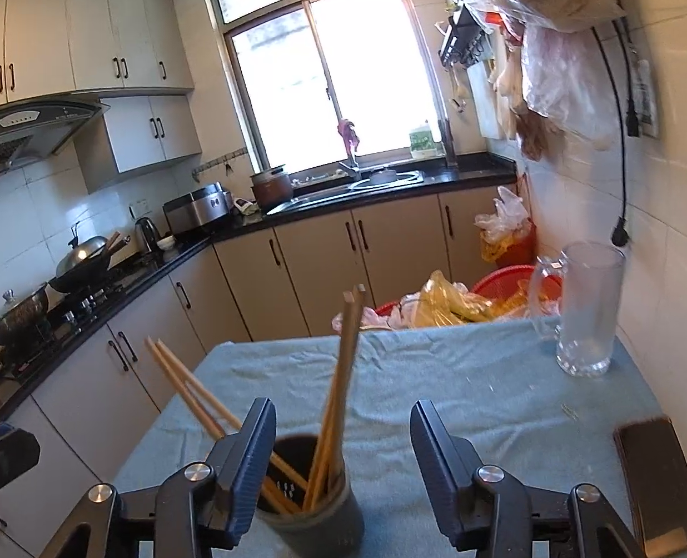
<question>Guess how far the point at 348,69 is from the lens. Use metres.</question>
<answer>1.711</answer>
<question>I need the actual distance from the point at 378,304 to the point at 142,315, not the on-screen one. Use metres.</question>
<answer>1.026</answer>
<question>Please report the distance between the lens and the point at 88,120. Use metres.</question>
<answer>1.043</answer>
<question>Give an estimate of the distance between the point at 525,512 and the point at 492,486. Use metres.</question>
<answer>0.012</answer>
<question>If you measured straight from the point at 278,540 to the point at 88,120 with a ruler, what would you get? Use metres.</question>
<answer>1.611</answer>
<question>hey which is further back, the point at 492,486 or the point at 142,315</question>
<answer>point at 142,315</answer>
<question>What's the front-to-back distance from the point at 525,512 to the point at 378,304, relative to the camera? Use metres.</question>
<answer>1.523</answer>
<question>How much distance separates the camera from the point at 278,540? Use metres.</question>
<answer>0.247</answer>
